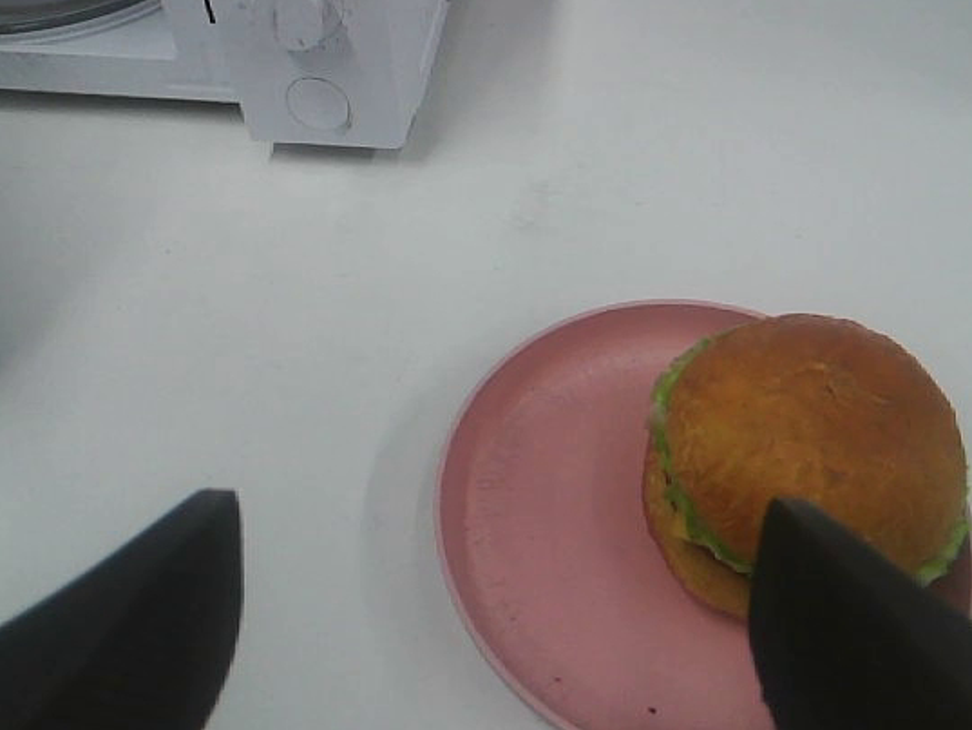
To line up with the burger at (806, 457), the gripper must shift right.
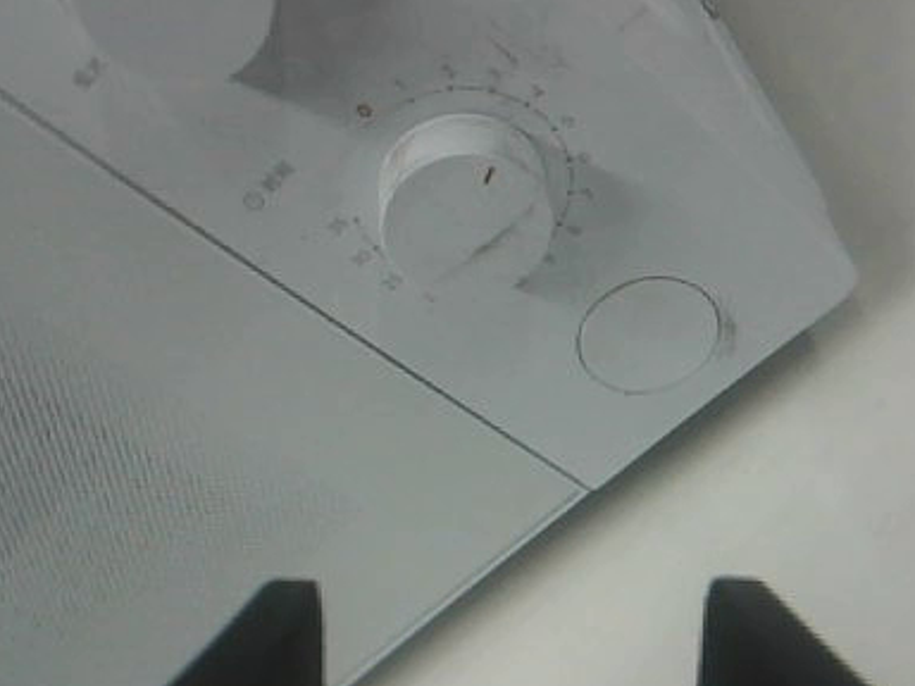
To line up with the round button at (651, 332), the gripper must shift right.
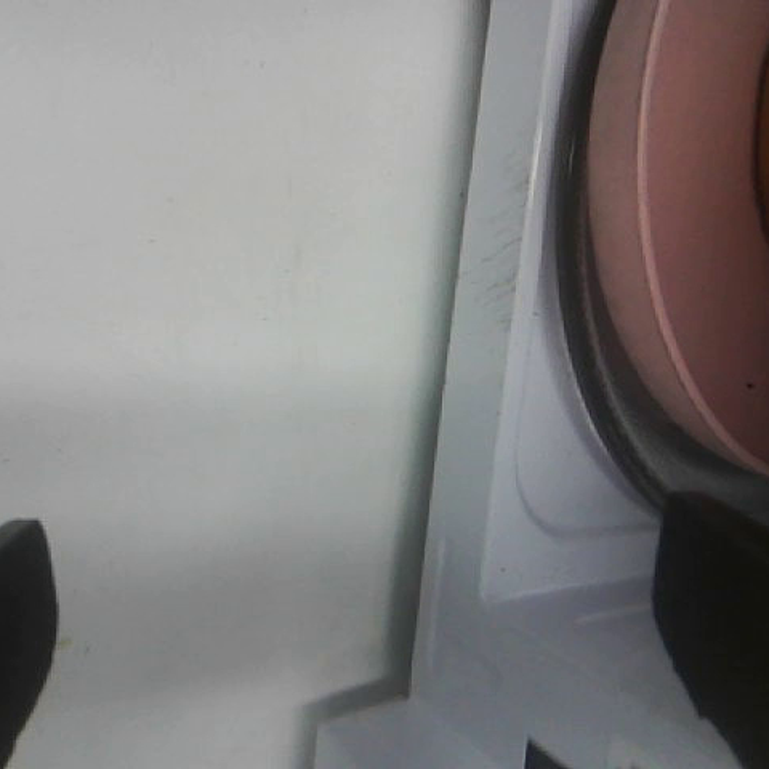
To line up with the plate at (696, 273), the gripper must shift right.
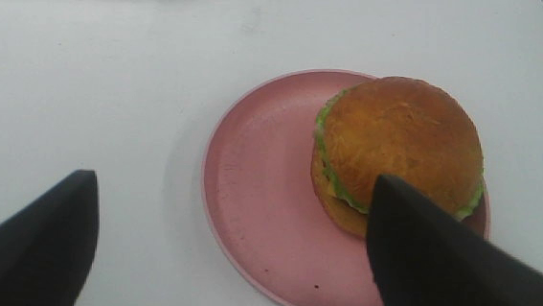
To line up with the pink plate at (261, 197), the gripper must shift right.
